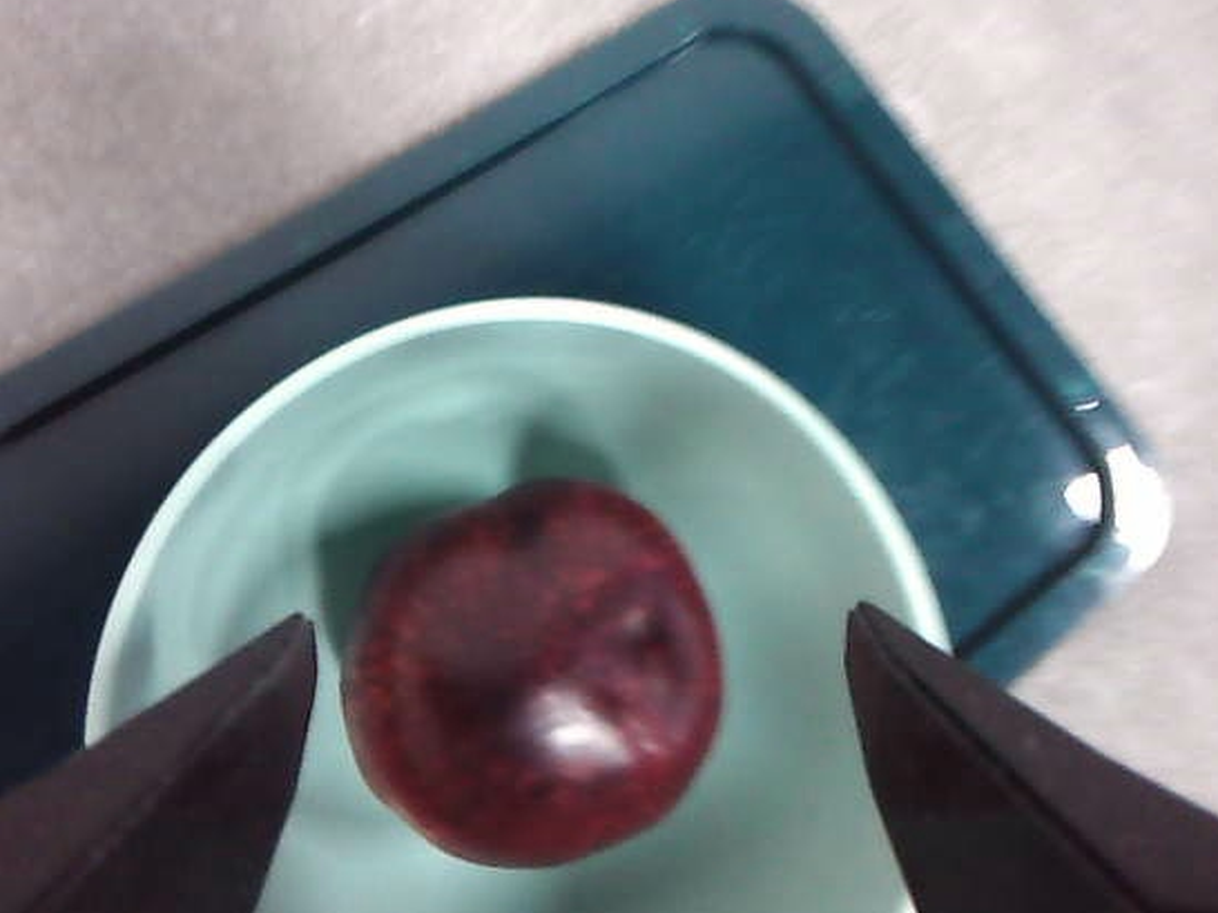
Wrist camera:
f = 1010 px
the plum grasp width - 2.4 in
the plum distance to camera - 5.9 in
